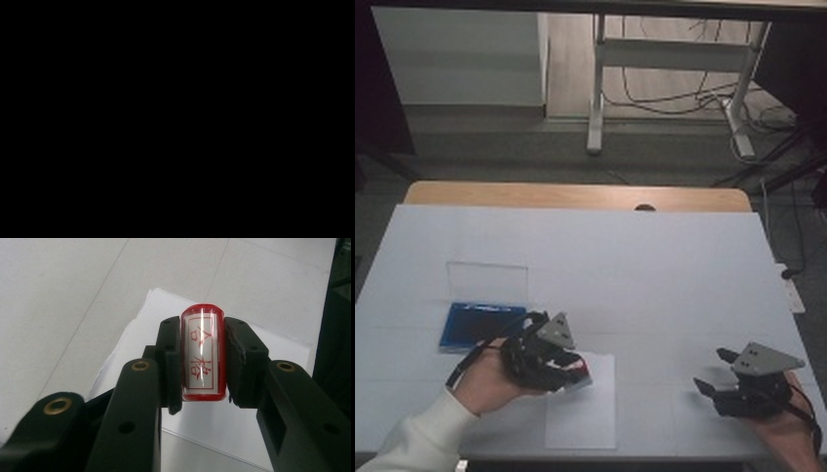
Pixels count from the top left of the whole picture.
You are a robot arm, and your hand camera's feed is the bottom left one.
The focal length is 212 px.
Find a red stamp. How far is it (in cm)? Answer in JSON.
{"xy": [203, 355], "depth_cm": 10.3}
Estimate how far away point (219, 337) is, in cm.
10.5
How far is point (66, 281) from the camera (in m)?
0.186
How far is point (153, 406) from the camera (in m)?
0.062
